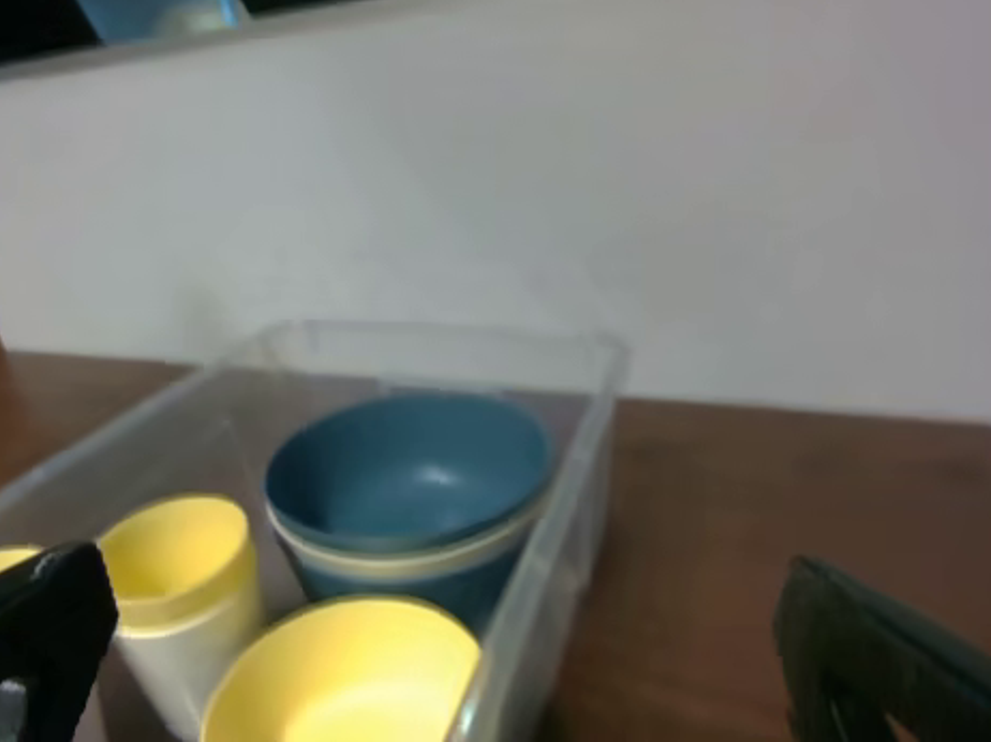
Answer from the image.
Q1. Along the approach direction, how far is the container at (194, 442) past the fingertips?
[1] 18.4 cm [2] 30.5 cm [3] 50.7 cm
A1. [2]

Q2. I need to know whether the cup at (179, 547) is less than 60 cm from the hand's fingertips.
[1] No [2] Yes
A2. [2]

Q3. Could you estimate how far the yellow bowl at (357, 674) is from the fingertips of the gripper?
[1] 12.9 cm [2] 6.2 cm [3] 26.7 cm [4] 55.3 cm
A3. [3]

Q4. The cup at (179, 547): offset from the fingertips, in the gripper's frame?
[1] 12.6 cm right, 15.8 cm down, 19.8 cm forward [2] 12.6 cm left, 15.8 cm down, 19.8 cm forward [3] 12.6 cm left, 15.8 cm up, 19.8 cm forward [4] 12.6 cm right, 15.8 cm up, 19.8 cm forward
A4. [2]

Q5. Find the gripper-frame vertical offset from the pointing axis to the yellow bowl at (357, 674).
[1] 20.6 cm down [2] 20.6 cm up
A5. [1]

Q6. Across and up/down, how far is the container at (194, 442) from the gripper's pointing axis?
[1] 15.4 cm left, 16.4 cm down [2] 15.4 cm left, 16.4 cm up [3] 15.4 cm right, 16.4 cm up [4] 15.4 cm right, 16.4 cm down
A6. [1]

